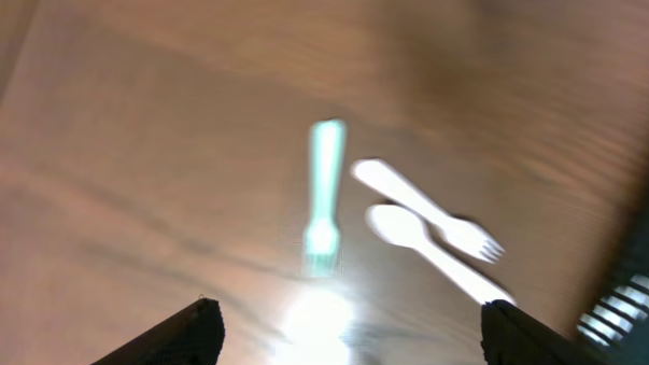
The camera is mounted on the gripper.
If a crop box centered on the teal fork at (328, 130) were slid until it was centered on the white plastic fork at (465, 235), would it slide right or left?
right
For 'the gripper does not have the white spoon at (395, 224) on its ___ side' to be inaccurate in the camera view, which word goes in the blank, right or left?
right
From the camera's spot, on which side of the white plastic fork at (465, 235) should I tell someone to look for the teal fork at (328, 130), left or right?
left
